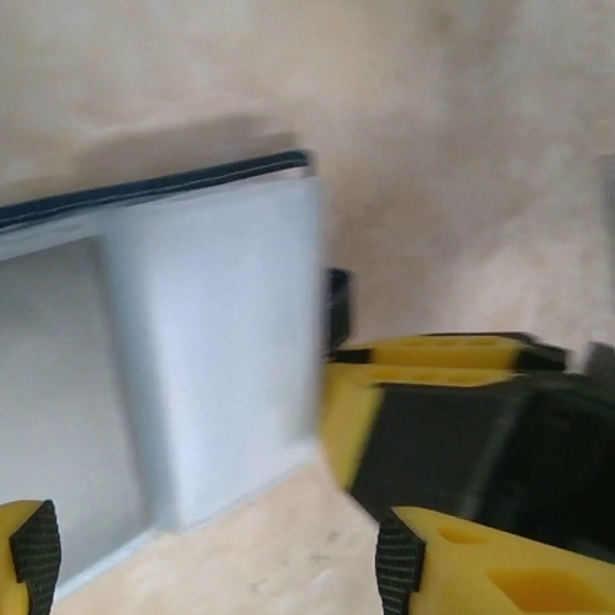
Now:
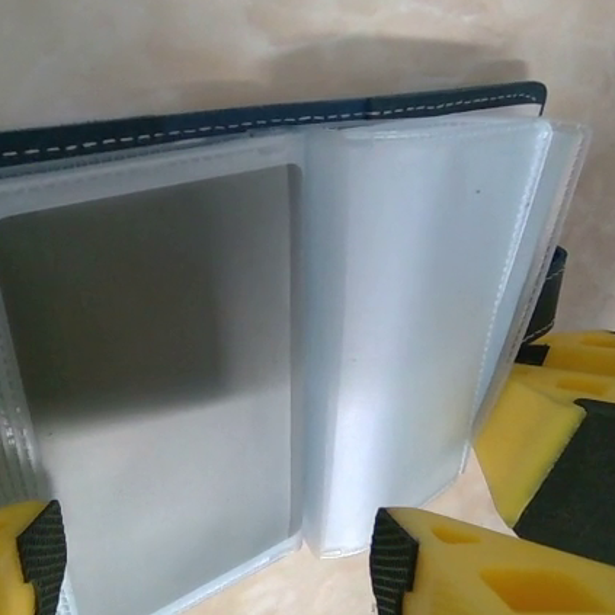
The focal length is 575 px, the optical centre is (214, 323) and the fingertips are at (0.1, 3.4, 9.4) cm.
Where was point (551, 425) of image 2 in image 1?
[359, 405]
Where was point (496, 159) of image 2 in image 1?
[267, 215]
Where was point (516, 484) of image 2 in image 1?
[345, 456]
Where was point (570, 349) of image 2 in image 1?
[391, 350]
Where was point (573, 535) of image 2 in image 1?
[389, 489]
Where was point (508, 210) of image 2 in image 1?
[288, 253]
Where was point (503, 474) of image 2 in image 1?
[337, 450]
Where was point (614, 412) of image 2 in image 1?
[403, 389]
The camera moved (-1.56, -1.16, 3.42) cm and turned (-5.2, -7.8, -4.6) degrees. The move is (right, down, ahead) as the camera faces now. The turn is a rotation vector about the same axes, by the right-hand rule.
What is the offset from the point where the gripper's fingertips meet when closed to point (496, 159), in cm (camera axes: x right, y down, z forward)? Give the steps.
In image 1: (267, 215)
Lens distortion: small
Without the rotation = (267, 215) rotated by (5.2, 7.8, 4.6) degrees = (361, 165)
Shift in x = 361 − 496 = -135 px
Pixels from centre = 361 − 214 = 147 px
Depth = (focal length × move right − pixels from centre × move ahead) ÷ shift = (575 × (-1.56) − 147 × 3.42) ÷ (-135) = (-897 − 502.74) ÷ (-135) = -1399.74 ÷ (-135) = 10.4 cm
Right of the camera = (x − centre x) × depth ÷ focal length = (496 − 214) × 10.4 ÷ 575 = 5.1 cm
Down from the camera = (y − centre y) × depth ÷ focal length = (159 − 323) × 10.4 ÷ 575 = -3.0 cm
From the fingertips = (right, down, depth) − fingertips = (5.1, -3.0, 10.4) − (0.1, 3.4, 9.4) = (5.0, -6.4, 1.0) cm
Between the fingers? no
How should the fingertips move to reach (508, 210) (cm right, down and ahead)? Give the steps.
In image 1: (288, 253)
Lens distortion: small
Without the rotation = (288, 253) rotated by (5.2, 7.8, 4.6) degrees = (379, 206)
Shift in x = 379 − 508 = -129 px
Pixels from centre = 379 − 214 = 165 px
Depth = (focal length × move right − pixels from centre × move ahead) ÷ shift = (575 × (-1.56) − 165 × 3.42) ÷ (-129) = (-897 − 564.3) ÷ (-129) = -1461.3 ÷ (-129) = 11.3 cm
Right of the camera = (x − centre x) × depth ÷ focal length = (508 − 214) × 11.3 ÷ 575 = 5.8 cm
Down from the camera = (y − centre y) × depth ÷ focal length = (210 − 323) × 11.3 ÷ 575 = -2.2 cm
From the fingertips = (right, down, depth) − fingertips = (5.8, -2.2, 11.3) − (0.1, 3.4, 9.4) = (5.7, -5.6, 1.9) cm
Between the fingers? no
